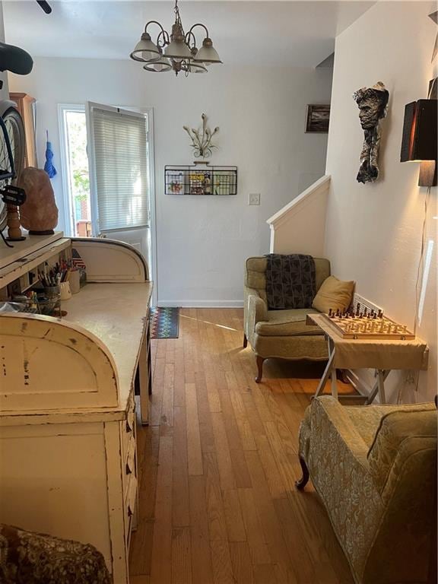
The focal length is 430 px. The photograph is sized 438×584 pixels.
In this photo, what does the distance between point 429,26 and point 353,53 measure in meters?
1.12

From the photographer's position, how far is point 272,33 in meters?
3.51

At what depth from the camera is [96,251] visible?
2598mm

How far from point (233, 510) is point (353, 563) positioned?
67 cm

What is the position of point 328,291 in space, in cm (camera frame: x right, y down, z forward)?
(85, 0, 338)

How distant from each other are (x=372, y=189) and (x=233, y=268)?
7.63ft

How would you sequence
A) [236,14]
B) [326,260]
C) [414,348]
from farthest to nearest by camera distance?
[326,260] > [236,14] > [414,348]

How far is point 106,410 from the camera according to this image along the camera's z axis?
1.20 meters

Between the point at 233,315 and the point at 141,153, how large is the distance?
2007 mm

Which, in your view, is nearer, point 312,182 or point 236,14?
point 236,14

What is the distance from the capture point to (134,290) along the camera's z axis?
7.93 ft

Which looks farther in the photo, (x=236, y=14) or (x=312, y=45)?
(x=312, y=45)

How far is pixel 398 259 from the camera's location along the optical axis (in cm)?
258

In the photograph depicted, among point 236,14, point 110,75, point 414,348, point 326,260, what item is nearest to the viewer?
point 414,348

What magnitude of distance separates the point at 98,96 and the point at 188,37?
2071 mm

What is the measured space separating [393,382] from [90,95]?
3976 millimetres

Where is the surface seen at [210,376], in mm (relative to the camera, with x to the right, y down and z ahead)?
(-67, 646, 3314)

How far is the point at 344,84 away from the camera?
11.4 ft

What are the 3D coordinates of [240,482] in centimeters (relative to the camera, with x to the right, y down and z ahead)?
(11, 94, 216)

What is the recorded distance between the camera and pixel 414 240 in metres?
2.40

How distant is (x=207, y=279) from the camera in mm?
5055

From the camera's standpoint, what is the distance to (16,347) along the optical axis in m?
1.12

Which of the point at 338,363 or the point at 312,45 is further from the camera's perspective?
the point at 312,45
